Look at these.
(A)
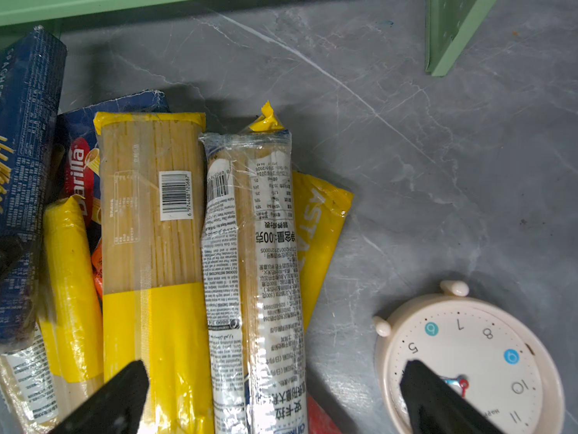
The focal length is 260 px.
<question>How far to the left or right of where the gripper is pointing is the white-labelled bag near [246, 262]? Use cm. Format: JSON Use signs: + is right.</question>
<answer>{"right_cm": -1.6}</answer>
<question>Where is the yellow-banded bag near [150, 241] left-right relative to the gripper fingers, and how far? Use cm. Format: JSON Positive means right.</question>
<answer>{"right_cm": -8.9}</answer>
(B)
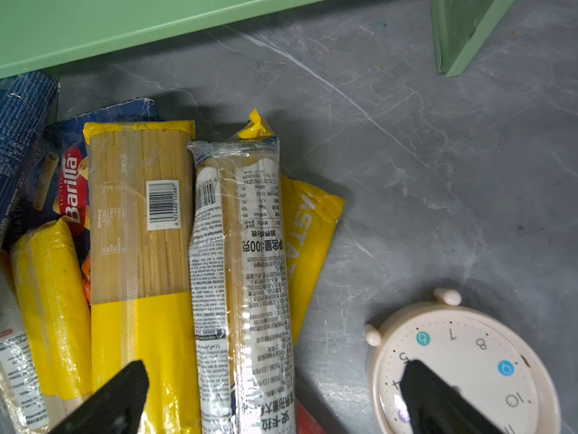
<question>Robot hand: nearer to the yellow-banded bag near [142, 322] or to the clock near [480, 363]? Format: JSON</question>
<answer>{"value": "yellow-banded bag"}</answer>
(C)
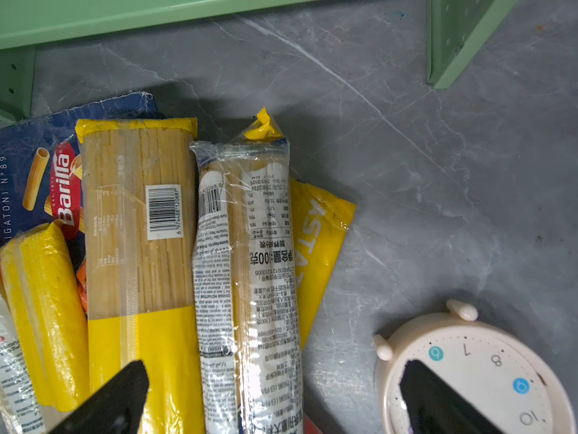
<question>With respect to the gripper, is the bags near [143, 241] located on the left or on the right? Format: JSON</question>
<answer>{"value": "left"}</answer>
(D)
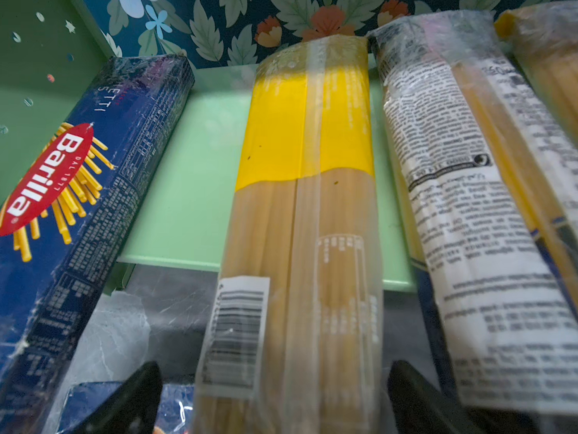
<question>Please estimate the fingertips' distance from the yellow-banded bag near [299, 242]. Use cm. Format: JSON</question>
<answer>{"value_cm": 4.7}</answer>
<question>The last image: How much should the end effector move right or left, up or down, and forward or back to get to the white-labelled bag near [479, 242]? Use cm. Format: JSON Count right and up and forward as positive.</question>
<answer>{"right_cm": 8.0, "up_cm": 3.7, "forward_cm": 2.3}</answer>
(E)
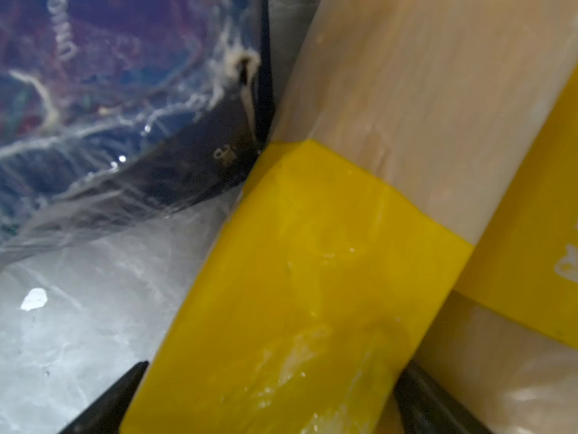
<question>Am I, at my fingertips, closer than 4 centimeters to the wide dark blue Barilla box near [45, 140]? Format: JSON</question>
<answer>{"value": false}</answer>
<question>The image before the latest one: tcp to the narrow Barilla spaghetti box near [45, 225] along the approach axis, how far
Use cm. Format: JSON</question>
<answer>{"value_cm": 6.0}</answer>
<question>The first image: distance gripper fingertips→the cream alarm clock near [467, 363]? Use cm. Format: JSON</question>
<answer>{"value_cm": 19.9}</answer>
